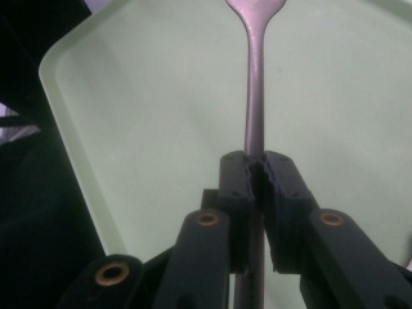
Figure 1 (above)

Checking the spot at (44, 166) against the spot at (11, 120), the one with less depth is the spot at (44, 166).
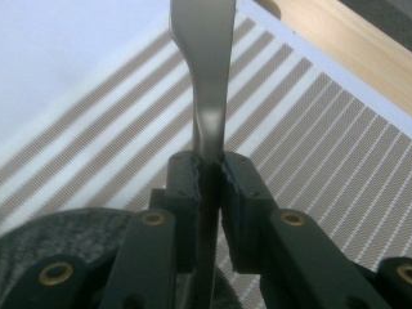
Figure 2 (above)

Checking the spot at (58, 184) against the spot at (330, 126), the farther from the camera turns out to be the spot at (330, 126).
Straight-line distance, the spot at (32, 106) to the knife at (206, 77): 0.202 metres.
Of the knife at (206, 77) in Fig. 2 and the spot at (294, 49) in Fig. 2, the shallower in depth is the knife at (206, 77) in Fig. 2.
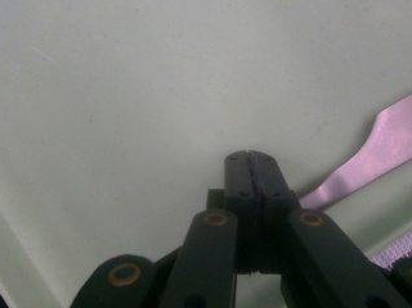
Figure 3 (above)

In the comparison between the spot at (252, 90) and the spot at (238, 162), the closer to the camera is the spot at (238, 162).
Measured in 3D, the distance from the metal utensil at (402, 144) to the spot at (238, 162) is 0.065 metres.
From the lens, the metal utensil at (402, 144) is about 0.100 metres away.
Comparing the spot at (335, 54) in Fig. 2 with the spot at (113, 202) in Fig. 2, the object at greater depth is the spot at (335, 54) in Fig. 2.
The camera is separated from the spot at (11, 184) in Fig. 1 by 0.293 metres.
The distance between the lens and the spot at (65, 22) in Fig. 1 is 0.369 metres.
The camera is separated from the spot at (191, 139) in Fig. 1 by 0.216 metres.
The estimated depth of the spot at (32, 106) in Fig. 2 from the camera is 0.218 metres.
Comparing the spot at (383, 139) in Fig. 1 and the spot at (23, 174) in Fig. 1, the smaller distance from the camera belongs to the spot at (383, 139) in Fig. 1.
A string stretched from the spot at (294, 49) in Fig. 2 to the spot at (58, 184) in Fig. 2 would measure 0.243 metres.
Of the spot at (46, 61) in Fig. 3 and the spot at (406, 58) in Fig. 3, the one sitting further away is the spot at (46, 61) in Fig. 3.
